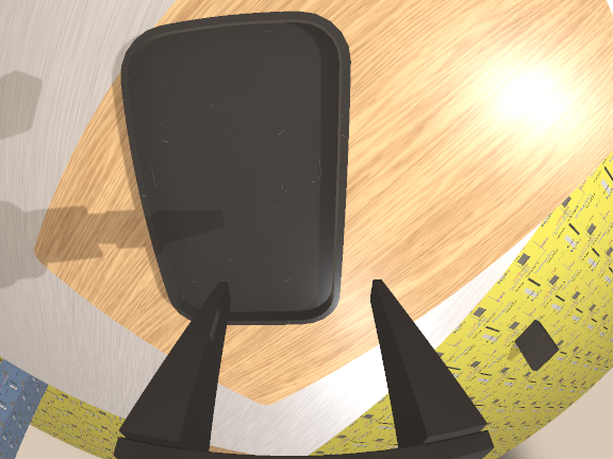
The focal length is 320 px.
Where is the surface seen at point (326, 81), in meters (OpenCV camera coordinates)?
(0.010, -0.076, 0.150)

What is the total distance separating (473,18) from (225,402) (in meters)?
0.380

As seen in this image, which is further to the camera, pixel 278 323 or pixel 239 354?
pixel 239 354

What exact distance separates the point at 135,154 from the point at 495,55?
0.693 ft

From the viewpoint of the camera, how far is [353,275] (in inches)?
8.40

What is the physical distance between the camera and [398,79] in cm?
15.2

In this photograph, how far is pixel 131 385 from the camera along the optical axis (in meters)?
0.277

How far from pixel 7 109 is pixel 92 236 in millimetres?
115

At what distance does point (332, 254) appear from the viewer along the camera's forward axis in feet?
0.658

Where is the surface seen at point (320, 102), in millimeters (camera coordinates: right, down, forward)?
(7, -66, 155)

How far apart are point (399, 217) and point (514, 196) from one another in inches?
3.46

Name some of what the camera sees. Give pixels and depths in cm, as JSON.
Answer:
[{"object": "tray", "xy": [244, 159], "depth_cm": 16.8}]

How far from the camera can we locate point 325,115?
0.159 m

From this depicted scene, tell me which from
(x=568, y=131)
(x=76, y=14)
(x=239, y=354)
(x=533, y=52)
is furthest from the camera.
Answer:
(x=239, y=354)

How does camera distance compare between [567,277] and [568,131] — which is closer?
[568,131]

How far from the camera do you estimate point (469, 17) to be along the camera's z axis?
133mm

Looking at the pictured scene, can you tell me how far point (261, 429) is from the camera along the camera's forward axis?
32.3 cm

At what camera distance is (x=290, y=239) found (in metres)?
0.194
